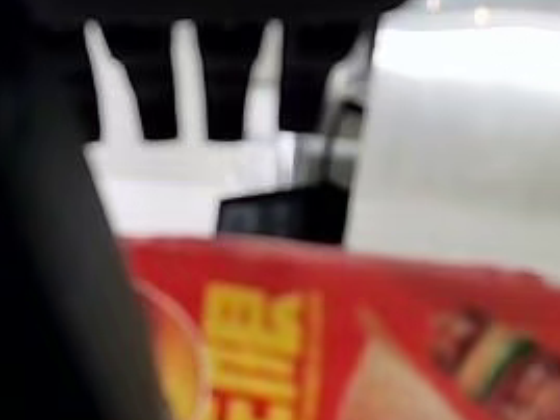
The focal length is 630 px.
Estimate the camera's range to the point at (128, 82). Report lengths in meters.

0.11 m

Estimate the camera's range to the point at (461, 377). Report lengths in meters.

0.14 m

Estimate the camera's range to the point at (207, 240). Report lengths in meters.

0.15 m

